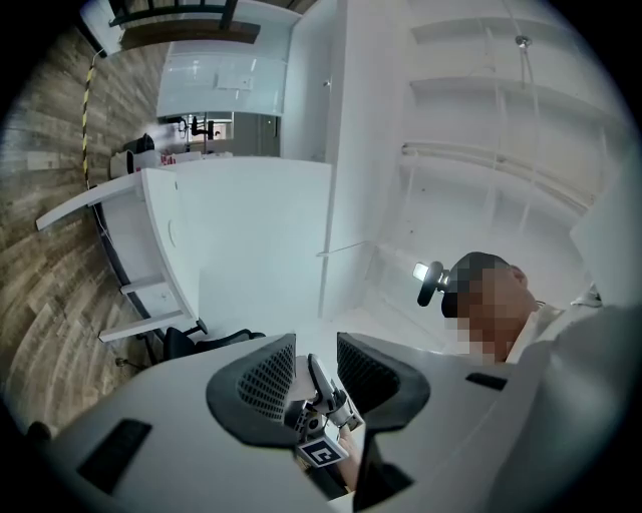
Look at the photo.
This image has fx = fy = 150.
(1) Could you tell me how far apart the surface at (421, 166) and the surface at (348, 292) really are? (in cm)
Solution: Straight line: 231.5 cm.
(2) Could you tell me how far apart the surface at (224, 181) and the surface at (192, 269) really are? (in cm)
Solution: Straight line: 70.6 cm.
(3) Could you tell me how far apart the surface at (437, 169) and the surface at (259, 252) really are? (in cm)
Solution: Straight line: 250.5 cm.
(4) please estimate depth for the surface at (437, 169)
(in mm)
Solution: Estimated at 1608 mm.
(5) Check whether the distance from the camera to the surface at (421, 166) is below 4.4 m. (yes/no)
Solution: yes
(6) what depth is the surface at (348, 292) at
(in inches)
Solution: Looks like 101.6 in.
